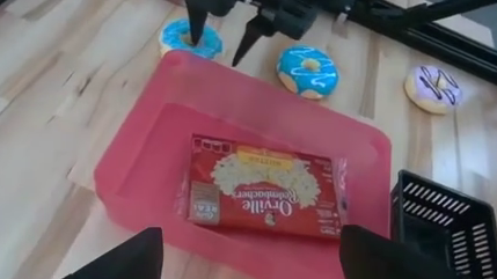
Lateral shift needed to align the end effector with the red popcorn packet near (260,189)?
2.7 cm to the right
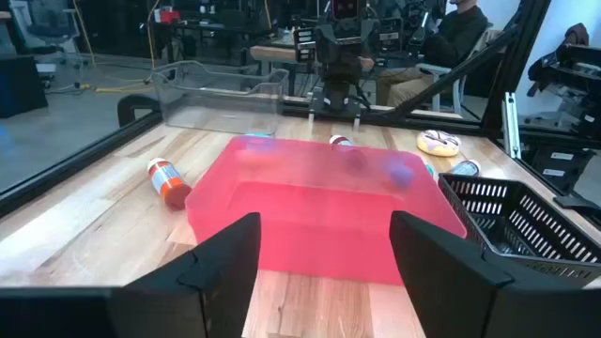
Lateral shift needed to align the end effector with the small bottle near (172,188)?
16.4 cm to the left
